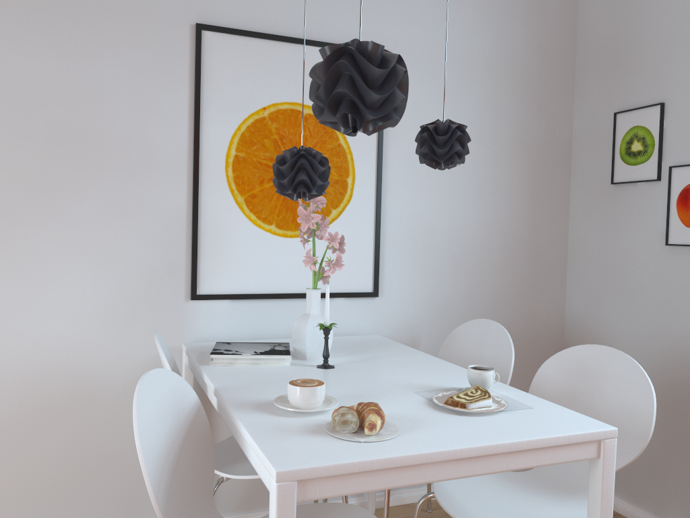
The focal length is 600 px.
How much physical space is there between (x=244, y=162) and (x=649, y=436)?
1.65m

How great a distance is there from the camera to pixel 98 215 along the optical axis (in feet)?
7.15

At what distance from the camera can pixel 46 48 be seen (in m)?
2.09

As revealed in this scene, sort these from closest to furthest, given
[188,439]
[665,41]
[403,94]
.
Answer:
1. [188,439]
2. [403,94]
3. [665,41]

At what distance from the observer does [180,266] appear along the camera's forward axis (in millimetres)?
2292

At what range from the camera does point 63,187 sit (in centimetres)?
213

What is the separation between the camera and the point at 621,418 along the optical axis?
1.78 m

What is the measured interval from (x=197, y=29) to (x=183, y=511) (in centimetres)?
170

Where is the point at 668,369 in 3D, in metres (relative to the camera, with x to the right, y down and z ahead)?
(1.40, 0.48, 2.45)

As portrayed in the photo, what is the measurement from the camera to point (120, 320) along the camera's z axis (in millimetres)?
2223

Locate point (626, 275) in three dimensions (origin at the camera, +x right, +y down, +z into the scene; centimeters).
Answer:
(132, 10, 264)

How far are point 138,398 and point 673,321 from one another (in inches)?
84.2

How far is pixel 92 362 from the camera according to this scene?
2.19 metres

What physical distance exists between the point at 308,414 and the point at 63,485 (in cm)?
126

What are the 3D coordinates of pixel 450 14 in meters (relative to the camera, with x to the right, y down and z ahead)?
(0.55, -1.06, 2.67)

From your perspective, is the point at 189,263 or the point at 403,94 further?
the point at 189,263

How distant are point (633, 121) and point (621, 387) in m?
1.33

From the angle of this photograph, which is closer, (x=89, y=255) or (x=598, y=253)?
(x=89, y=255)

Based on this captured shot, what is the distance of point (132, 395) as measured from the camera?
2.25 m

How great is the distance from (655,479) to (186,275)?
2.11 meters

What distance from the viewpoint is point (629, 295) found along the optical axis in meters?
2.63

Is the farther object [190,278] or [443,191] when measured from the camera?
[443,191]

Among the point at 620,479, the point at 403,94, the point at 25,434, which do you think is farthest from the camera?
the point at 620,479
